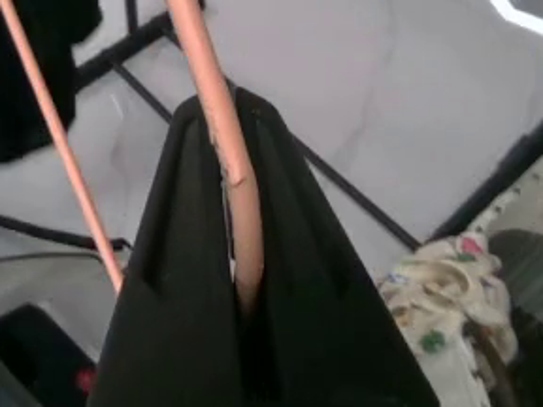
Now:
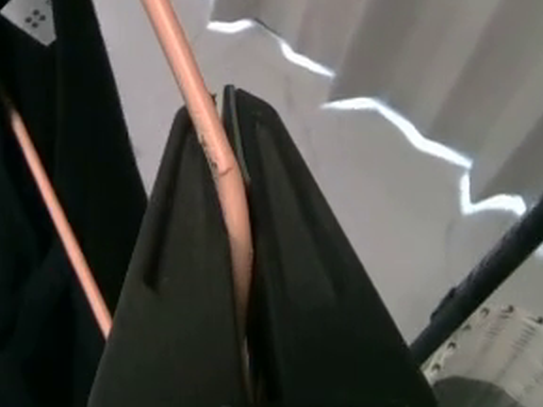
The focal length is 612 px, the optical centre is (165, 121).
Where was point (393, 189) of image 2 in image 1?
[475, 58]
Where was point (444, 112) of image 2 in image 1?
out of view
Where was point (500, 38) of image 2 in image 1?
out of view
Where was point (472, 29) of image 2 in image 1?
out of view
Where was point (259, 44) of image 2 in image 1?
out of view
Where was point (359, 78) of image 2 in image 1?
out of view
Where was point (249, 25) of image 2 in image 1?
out of view
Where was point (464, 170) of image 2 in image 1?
out of view
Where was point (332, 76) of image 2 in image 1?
out of view
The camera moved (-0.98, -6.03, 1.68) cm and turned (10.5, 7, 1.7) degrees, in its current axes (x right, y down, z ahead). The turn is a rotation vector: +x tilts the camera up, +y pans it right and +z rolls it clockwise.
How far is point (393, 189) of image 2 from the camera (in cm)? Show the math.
Same point in image 1: (475, 58)
Lens distortion: small
With the camera's turn undone = (475, 58) rotated by (-10.5, -7, -1.7) degrees = (385, 163)
Disparity in y = 163 - 189 = -26 px
Pixels from centre = 163 - 121 = 42 px
Depth = (focal length × move down - pixels from centre × move ahead) / disparity = (612 × (-6.03) - 42 × 1.68) / (-26) = (-3690.36 - 70.56) / (-26) = -3760.92 / (-26) = 144.7 cm
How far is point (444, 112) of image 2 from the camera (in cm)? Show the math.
Same point in image 1: out of view, so can't triangulate
Depth ≈ 143.5 cm
